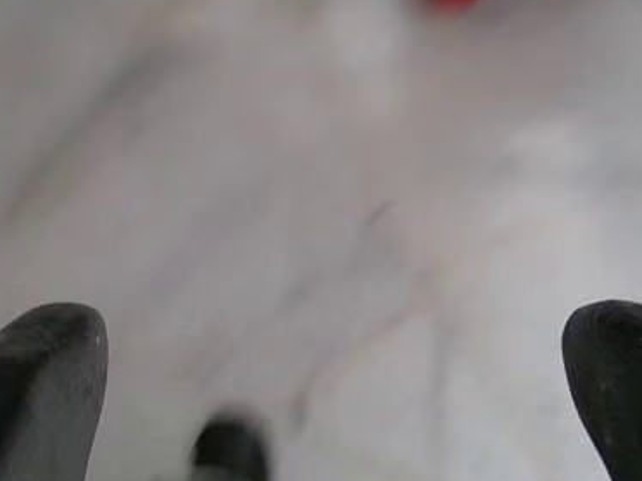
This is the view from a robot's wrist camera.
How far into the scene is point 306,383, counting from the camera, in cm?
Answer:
64.6
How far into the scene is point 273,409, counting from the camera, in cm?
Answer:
64.1
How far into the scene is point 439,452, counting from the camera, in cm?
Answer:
63.8
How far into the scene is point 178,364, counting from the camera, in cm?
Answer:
64.3
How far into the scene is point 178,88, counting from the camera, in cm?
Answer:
75.1
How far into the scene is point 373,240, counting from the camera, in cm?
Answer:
68.2
